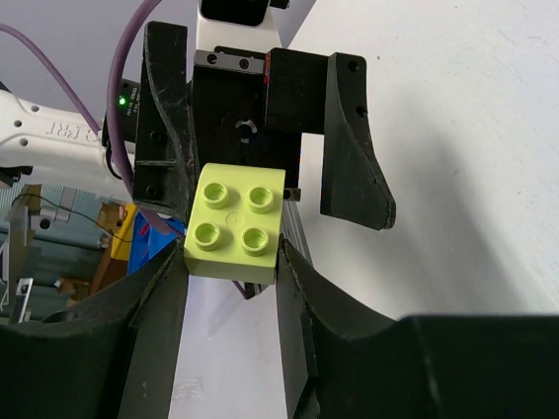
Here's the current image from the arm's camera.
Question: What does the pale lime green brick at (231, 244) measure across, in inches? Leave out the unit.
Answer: 1.2

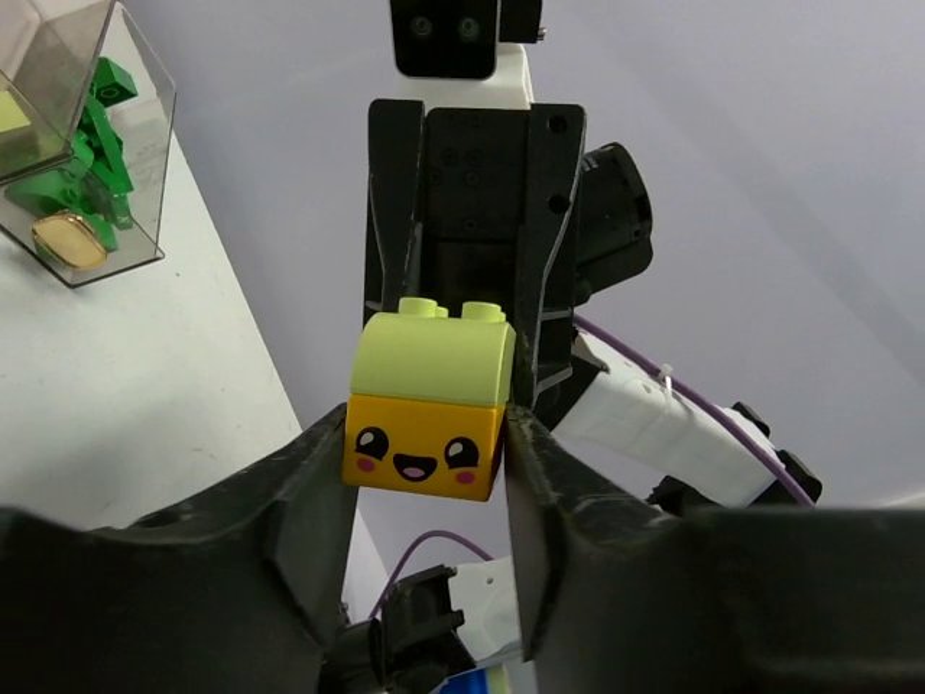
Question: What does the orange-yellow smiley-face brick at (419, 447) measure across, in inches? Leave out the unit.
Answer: 0.8

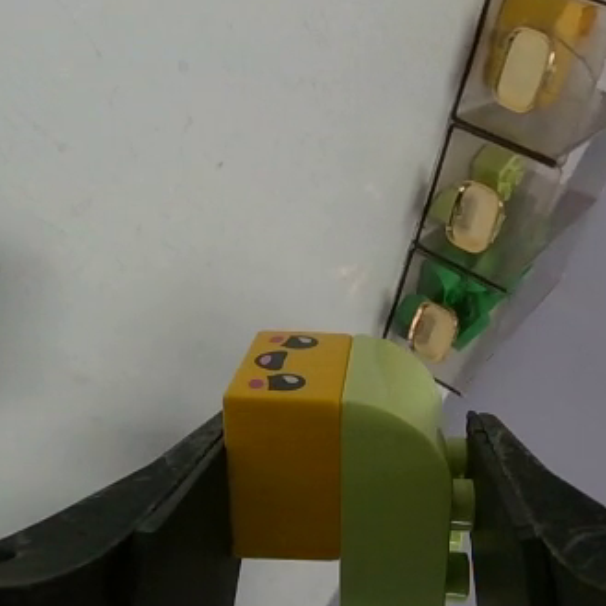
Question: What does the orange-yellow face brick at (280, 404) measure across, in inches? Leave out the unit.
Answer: 0.8

